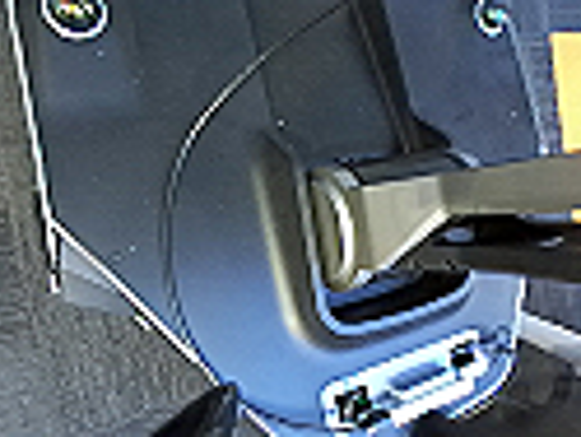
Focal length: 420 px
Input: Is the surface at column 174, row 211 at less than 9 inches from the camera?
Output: nope
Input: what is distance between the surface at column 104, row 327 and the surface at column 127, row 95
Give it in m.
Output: 0.394 metres
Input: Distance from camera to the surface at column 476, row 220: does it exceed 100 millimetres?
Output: yep
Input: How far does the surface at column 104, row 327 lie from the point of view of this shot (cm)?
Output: 63.7 centimetres
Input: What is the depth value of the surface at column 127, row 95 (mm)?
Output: 402 millimetres
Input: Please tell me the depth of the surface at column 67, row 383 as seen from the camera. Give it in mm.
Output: 616 millimetres
